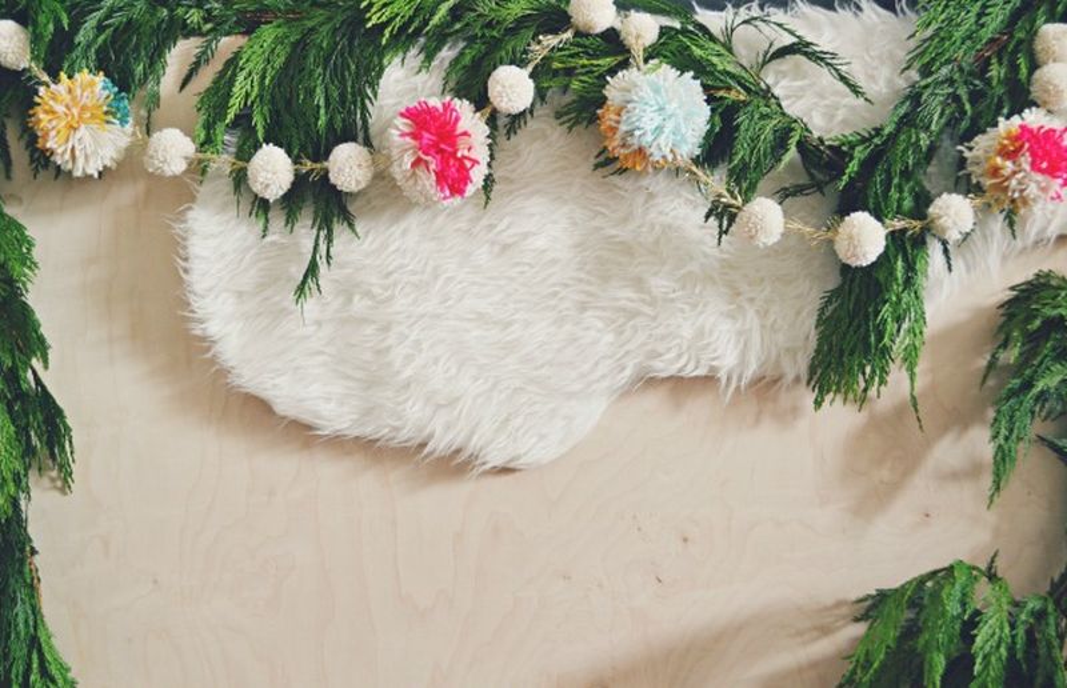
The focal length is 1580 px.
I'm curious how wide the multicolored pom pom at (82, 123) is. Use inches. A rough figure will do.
3
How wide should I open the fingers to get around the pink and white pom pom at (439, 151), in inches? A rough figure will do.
3
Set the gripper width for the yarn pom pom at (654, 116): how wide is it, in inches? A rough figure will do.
3
